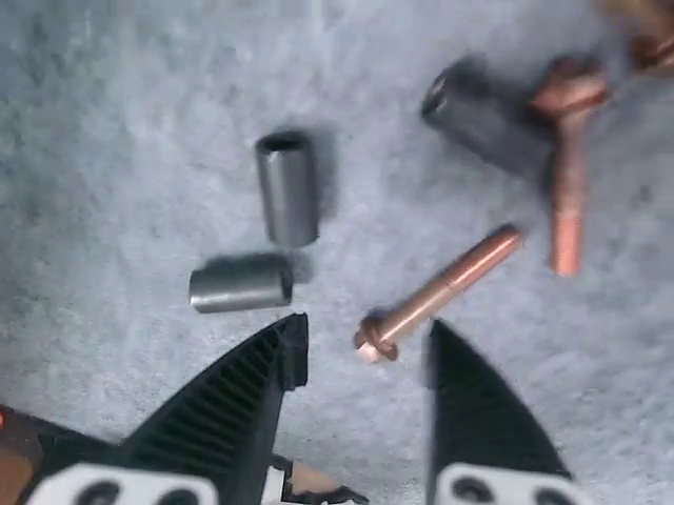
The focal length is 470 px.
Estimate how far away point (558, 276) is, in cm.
17.8
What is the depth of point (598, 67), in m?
0.136
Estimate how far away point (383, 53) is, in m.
0.135
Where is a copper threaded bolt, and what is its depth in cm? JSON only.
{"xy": [377, 336], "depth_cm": 18.4}
